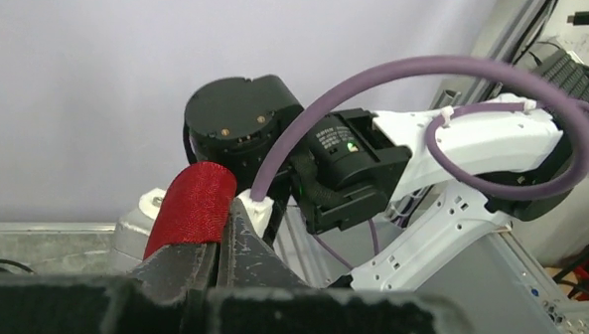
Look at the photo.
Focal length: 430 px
depth to the spot at pixel column 260, row 0 ... 0.562 metres
more remote of the spot at pixel column 78, row 98 and the spot at pixel column 563, row 239 ... the spot at pixel column 563, row 239
camera-to-spot at pixel column 56, row 242 distance ... 0.643 metres
which farther the spot at pixel column 369, row 46 or the spot at pixel column 559, row 331 ... the spot at pixel column 559, row 331
